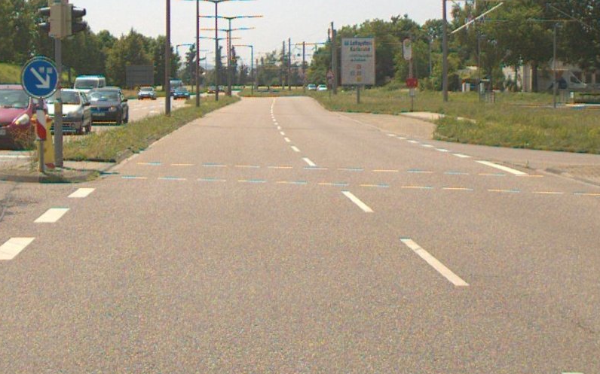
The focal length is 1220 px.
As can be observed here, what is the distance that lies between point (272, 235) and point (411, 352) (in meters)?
5.54

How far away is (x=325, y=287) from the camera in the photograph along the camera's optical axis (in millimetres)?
9589

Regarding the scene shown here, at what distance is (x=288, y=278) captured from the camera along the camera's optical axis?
9958 mm

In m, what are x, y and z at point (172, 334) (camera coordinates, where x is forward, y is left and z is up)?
(7.59, 0.79, -0.87)

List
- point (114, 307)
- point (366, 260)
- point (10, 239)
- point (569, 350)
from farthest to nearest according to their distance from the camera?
1. point (10, 239)
2. point (366, 260)
3. point (114, 307)
4. point (569, 350)

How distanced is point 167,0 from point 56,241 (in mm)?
41908

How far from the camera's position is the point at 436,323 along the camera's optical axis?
8156mm

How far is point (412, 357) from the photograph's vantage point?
7088 millimetres

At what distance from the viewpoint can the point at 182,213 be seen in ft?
48.8

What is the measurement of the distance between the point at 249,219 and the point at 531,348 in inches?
281

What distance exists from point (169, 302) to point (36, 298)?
0.96 meters

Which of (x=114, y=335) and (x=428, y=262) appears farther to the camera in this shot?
(x=428, y=262)

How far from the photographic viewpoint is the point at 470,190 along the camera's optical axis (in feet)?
63.2

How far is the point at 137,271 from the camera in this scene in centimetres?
1013

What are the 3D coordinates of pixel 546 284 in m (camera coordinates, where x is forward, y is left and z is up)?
(9.87, -1.96, -0.74)

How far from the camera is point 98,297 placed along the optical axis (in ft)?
29.1

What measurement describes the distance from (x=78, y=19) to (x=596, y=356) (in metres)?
17.2

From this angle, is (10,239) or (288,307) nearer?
(288,307)

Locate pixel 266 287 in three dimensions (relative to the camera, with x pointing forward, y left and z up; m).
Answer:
(9.42, 0.26, -0.73)

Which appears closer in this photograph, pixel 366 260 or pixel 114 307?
pixel 114 307

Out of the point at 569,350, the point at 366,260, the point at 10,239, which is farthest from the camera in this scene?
the point at 10,239

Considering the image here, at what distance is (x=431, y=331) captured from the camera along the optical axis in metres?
7.90

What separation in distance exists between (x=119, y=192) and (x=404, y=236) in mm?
5996
